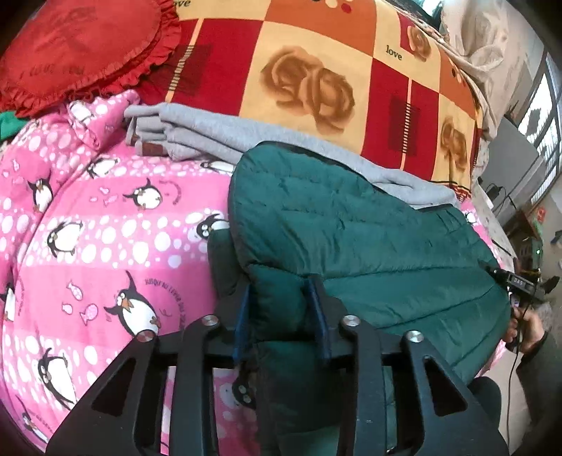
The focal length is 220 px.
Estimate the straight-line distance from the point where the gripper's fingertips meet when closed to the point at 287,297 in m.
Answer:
0.015

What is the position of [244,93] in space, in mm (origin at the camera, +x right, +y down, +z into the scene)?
(-61, -250, 337)

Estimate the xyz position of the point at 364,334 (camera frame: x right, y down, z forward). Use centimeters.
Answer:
(3.2, 3.8, 6.9)

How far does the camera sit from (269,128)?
0.346m

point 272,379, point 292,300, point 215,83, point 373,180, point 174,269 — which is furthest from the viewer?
point 373,180

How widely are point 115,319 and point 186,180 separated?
188 millimetres

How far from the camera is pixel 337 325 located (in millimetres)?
78

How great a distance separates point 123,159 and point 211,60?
24.6cm

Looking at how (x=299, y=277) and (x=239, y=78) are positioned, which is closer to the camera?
(x=299, y=277)

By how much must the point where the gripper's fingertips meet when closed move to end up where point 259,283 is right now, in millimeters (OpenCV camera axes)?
(-10, -5, -14)

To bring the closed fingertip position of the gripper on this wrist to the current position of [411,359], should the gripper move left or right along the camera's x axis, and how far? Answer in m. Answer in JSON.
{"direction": "right", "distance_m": 0.047}

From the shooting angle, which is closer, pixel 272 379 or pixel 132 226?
pixel 272 379

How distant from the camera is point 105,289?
134mm

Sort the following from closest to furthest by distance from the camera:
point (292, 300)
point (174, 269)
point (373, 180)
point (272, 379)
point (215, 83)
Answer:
point (272, 379)
point (292, 300)
point (174, 269)
point (215, 83)
point (373, 180)

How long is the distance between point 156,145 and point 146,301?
0.228 meters

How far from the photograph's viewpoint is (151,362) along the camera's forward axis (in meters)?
0.055

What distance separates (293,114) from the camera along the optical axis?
37.1 centimetres

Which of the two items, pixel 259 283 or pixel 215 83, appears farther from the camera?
pixel 215 83

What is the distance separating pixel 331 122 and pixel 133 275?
1.384 ft

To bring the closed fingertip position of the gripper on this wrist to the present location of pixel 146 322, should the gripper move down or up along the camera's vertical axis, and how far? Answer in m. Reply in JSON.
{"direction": "down", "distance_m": 0.035}

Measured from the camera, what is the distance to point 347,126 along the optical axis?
0.405m

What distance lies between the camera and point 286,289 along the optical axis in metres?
0.119

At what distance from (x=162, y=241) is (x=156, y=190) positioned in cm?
8.3

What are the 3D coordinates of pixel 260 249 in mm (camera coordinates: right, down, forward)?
(-11, 12, 130)

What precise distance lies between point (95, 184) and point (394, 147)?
601 mm

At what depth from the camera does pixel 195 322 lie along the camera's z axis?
7.5 centimetres

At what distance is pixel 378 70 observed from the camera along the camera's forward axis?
1.205ft
